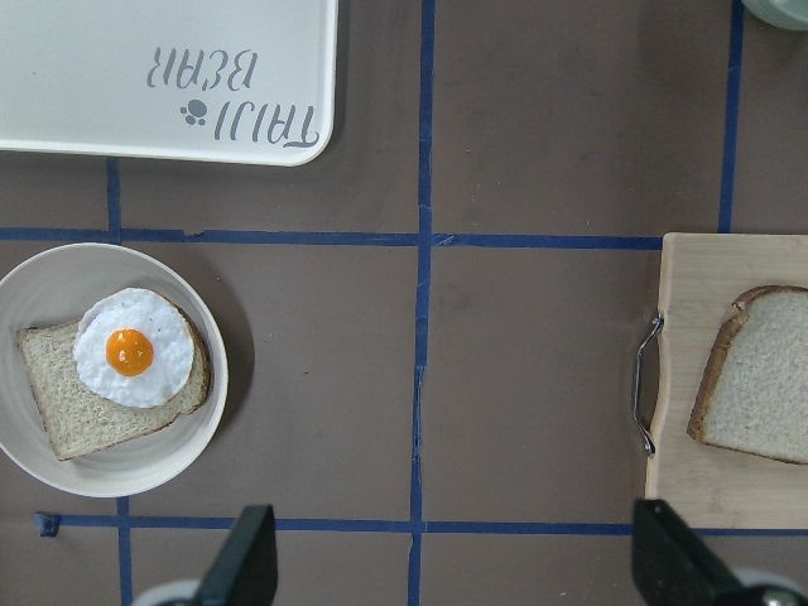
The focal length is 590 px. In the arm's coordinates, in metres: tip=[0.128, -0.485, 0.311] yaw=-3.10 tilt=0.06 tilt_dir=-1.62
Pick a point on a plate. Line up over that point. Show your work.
Plate: pixel (57, 284)
Where the gripper would land: (421, 355)
Gap right in the image ≈ -0.281 m
Gap up in the image ≈ 0.065 m
Image right, in the arm's axes = (cos(yaw), sin(yaw)) = (cos(-3.10), sin(-3.10)) = (-0.999, -0.042)
Image up, in the arm's axes = (-sin(yaw), cos(yaw)) = (0.042, -0.999)
Move = gap right × image right + gap up × image up = -0.281 × (-0.999, -0.042) + 0.065 × (0.042, -0.999) = (0.283, -0.053) m
Goal = tip + move = (0.128, -0.485) + (0.283, -0.053) = (0.411, -0.538) m
Distance to move = √(0.283² + (-0.053)²) = 0.288 m
Lined up already (within 0.02 m)? 0.288 ≥ 0.02, so no
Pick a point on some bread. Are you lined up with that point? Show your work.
Bread: pixel (750, 409)
Where the gripper would land: (421, 355)
Gap right in the image ≈ 0.257 m
Gap up in the image ≈ -0.045 m
Image right, in the arm's axes = (cos(yaw), sin(yaw)) = (cos(-3.10), sin(-3.10)) = (-0.999, -0.042)
Image up, in the arm's axes = (-sin(yaw), cos(yaw)) = (0.042, -0.999)
Move = gap right × image right + gap up × image up = 0.257 × (-0.999, -0.042) + (-0.045) × (0.042, -0.999) = (-0.259, 0.034) m
Goal = tip + move = (0.128, -0.485) + (-0.259, 0.034) = (-0.131, -0.451) m
Distance to move = √((-0.259)² + 0.034²) = 0.261 m
Lined up (within 0.02 m)? 0.261 ≥ 0.02, so no
